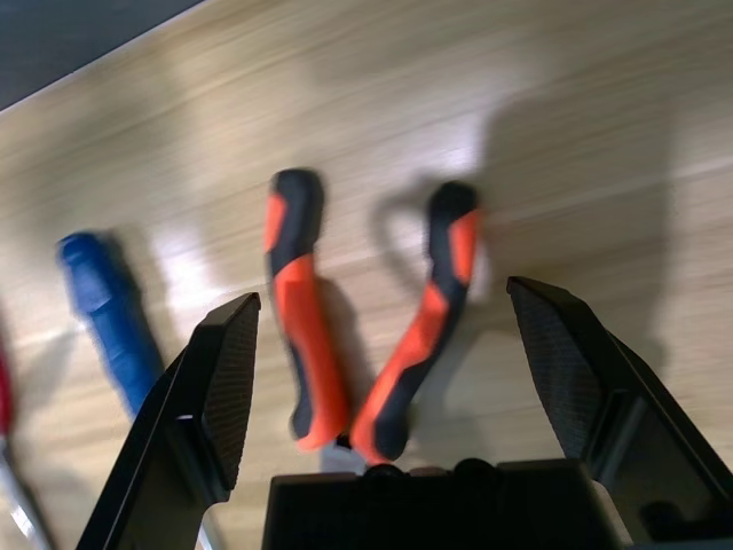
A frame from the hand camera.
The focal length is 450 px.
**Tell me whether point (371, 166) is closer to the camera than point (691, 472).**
no

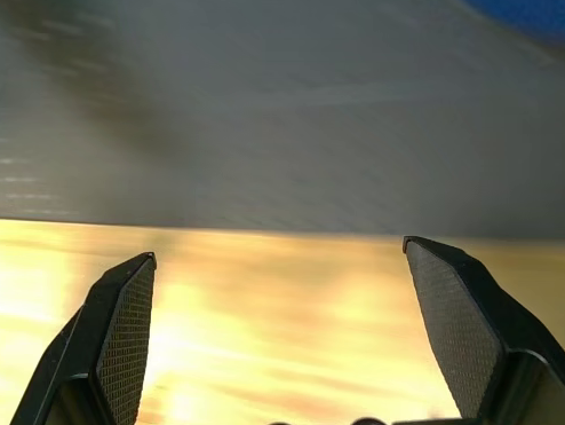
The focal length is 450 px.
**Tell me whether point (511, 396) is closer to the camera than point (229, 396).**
yes

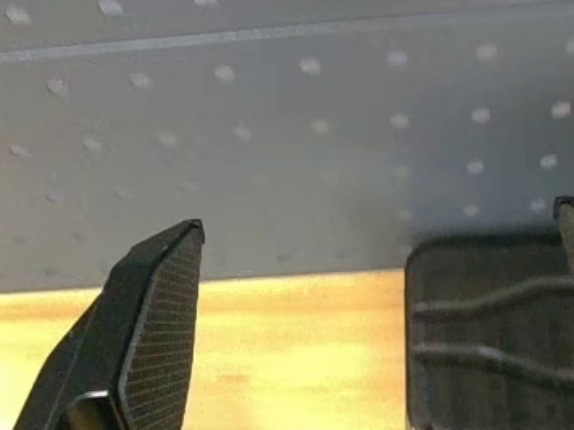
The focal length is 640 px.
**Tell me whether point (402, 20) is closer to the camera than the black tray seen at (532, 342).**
yes

